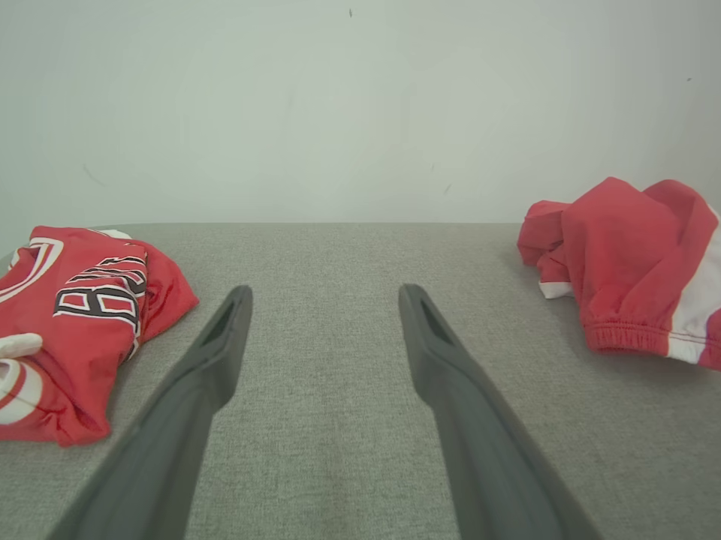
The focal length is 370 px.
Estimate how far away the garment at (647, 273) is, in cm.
26.7
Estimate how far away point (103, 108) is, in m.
0.546
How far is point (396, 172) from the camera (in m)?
0.625
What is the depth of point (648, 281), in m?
0.245
